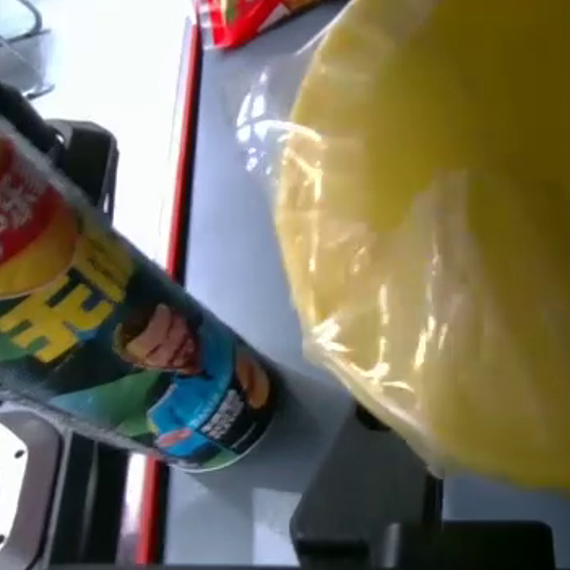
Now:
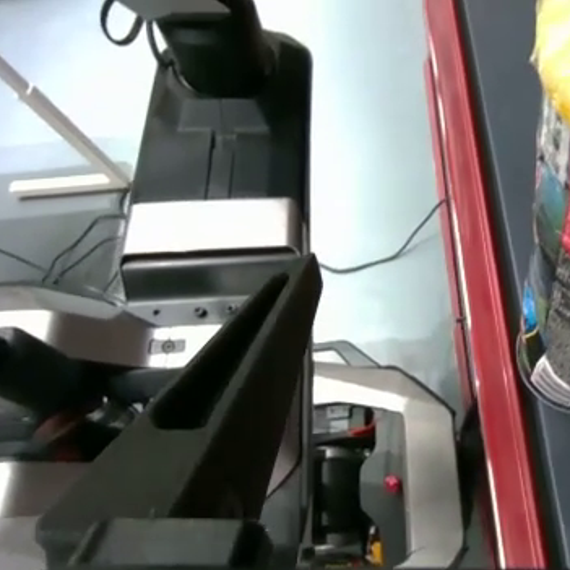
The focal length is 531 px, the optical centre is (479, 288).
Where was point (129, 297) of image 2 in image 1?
out of view
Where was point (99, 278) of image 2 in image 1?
hidden
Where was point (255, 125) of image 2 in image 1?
hidden
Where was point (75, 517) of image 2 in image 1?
on the gripper
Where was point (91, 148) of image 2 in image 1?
hidden
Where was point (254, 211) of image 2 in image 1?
hidden
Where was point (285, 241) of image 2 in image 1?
hidden
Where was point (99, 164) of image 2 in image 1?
hidden
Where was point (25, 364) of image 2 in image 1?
out of view
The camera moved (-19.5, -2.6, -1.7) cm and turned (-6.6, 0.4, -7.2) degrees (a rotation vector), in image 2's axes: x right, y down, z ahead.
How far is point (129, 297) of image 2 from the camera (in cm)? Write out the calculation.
Same point in image 1: out of view, so can't triangulate
Depth: about 43.8 cm
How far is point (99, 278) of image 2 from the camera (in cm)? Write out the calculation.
Same point in image 1: hidden, so can't triangulate
Depth: about 135.0 cm
